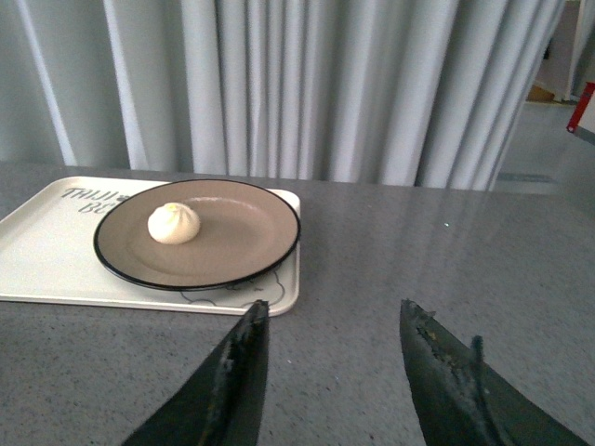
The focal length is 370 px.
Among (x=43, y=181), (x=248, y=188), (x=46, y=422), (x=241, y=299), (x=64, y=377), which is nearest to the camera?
(x=46, y=422)

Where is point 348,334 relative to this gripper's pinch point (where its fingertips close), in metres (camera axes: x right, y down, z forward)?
(0.042, 0.083, 0.264)

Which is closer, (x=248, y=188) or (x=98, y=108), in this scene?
(x=248, y=188)

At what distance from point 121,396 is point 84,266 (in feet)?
0.632

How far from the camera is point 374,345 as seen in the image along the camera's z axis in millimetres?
354

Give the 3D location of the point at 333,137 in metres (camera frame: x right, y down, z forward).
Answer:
(0.062, -0.159, 0.652)

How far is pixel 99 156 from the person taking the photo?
0.660 metres

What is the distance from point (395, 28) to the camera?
1.820 feet

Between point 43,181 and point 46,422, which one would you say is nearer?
point 46,422

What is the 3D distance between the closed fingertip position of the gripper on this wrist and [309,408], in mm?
229

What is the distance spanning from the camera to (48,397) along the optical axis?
290 millimetres

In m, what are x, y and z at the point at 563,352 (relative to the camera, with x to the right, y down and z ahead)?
(0.259, 0.122, 0.357)

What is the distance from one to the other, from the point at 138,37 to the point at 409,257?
496 millimetres

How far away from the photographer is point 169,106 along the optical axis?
0.614 meters

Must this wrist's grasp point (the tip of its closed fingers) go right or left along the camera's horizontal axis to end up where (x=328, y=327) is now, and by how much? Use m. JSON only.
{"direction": "right", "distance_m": 0.023}

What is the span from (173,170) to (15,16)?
1.028 feet

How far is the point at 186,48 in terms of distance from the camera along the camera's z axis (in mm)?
540

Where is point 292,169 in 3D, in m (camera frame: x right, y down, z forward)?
(-0.010, -0.103, 0.661)

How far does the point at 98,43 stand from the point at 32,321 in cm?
44.3

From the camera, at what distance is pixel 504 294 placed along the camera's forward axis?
1.411 feet

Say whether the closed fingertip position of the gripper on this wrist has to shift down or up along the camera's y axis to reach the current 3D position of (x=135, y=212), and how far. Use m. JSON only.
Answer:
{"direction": "up", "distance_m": 0.041}

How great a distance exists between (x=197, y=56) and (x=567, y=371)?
1.920 ft

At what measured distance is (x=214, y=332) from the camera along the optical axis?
356 millimetres

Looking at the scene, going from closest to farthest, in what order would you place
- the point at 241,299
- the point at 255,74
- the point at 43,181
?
the point at 241,299 < the point at 255,74 < the point at 43,181

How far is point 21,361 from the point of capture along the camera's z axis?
0.316 metres

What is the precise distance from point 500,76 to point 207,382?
65.0cm

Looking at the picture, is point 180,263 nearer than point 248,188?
Yes
